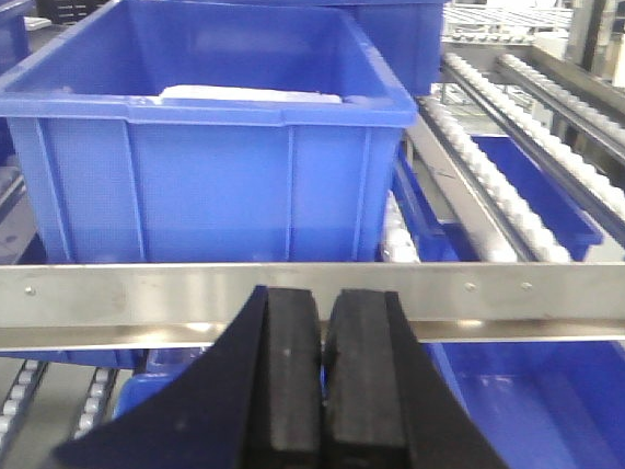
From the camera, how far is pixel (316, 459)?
about 3.1 inches
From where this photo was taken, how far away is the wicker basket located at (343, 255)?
I can't answer that: there isn't a wicker basket in the photo.
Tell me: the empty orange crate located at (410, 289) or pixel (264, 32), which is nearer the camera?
I can't find the empty orange crate in this picture.
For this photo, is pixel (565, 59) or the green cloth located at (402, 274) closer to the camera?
I can't see the green cloth here.
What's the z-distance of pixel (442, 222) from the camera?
about 24.7 inches
